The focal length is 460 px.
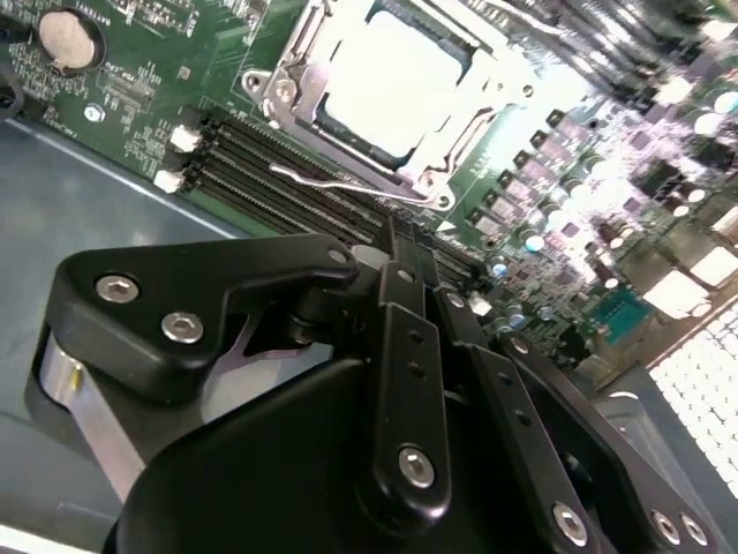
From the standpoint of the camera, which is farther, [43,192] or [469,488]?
[43,192]

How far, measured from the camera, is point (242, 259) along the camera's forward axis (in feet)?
0.308

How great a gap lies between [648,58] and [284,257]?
16.0cm

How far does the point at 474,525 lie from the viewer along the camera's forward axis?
6.6 cm

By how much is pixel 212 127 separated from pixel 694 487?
0.228 metres

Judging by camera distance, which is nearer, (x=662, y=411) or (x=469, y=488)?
(x=469, y=488)

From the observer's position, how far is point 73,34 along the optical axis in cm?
16.9

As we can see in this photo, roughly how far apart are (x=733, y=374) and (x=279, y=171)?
20.0 centimetres

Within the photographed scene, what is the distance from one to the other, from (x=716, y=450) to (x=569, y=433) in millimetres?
115

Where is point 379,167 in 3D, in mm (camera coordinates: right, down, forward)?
(5, -45, 194)

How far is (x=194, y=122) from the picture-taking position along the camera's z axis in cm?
17.4

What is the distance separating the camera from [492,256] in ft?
0.723

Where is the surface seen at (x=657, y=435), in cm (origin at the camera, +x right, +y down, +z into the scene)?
(11.9, 6.6, 18.5)

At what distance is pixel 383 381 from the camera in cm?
7.6

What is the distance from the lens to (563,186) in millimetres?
199

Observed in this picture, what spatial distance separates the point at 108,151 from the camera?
19.9 cm

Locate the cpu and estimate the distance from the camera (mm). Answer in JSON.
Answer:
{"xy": [392, 80], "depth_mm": 173}

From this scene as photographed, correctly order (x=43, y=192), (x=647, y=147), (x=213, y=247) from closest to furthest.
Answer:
1. (x=213, y=247)
2. (x=43, y=192)
3. (x=647, y=147)
